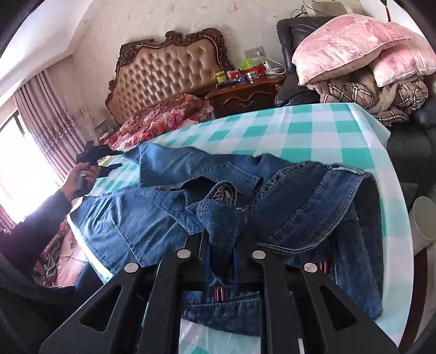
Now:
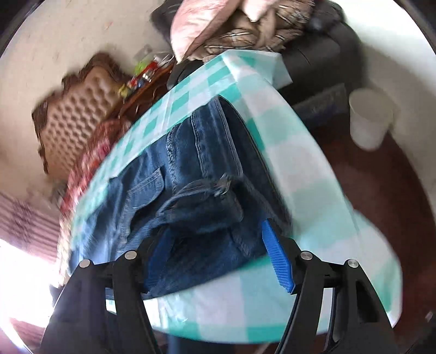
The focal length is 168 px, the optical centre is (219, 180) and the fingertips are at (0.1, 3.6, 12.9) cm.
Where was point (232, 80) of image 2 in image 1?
[364, 142]
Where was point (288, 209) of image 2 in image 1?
[382, 299]
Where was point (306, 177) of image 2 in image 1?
[400, 277]
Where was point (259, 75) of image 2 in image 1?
[387, 153]
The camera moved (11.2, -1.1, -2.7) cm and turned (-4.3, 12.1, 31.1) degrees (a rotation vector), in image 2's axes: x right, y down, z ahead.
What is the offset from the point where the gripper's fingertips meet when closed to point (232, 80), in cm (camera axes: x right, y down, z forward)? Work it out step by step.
Same point in image 1: (364, 142)
Lens distortion: too large to triangulate
Depth by eye ≈ 27.2 cm
Right of the camera ≈ 2.5 cm
Down from the camera ≈ -18.7 cm
Offset = (right, down, depth) - fingertips = (2.5, -18.7, 27.2) - (0.1, 3.6, 12.9) = (2.4, -22.3, 14.3) cm
Would the fingertips close on that exact spot? no
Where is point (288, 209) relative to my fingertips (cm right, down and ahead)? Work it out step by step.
Same point in image 1: (382, 299)
Lens distortion: too large to triangulate
Depth by eye ≈ 13.5 cm
Right of the camera ≈ 6.0 cm
Down from the camera ≈ 2.5 cm
Offset = (right, down, depth) - fingertips = (6.0, 2.5, 13.5) - (0.1, 3.6, 12.9) = (5.9, -1.1, 0.6) cm
Would the fingertips close on that exact spot? no
